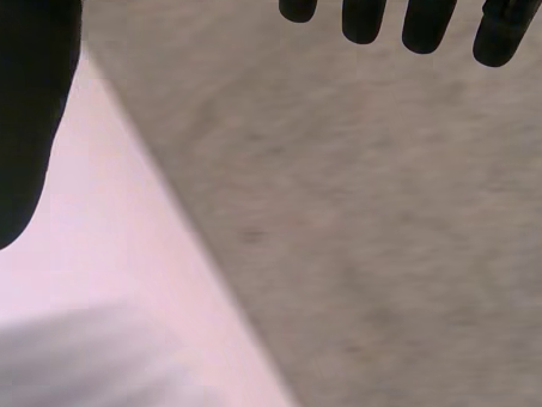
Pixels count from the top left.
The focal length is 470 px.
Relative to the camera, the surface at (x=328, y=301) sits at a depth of sixty-one centimetres.
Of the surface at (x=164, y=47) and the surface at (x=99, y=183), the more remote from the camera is the surface at (x=164, y=47).
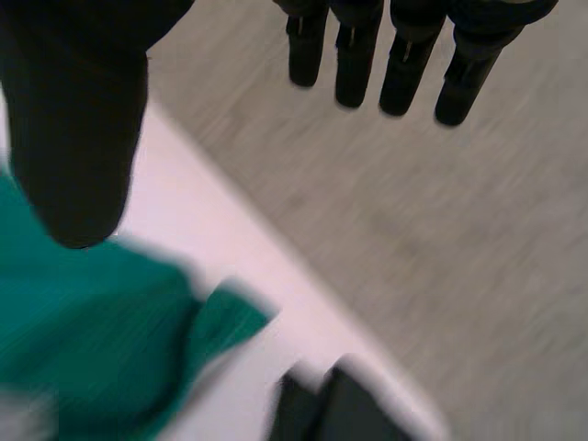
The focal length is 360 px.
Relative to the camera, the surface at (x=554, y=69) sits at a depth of forty-nine centimetres.
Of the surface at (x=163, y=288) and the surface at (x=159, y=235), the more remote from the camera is the surface at (x=159, y=235).
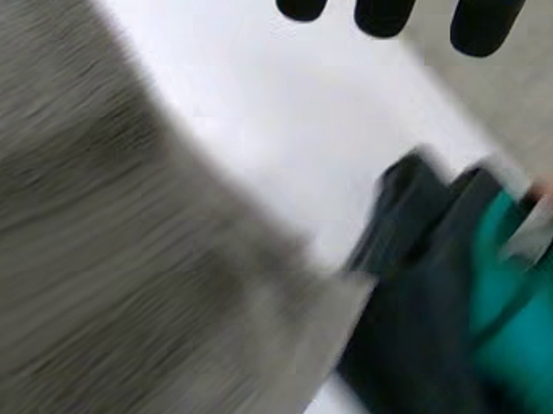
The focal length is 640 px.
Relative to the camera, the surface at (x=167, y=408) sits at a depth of nineteen centimetres.
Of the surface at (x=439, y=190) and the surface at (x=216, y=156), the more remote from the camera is the surface at (x=439, y=190).
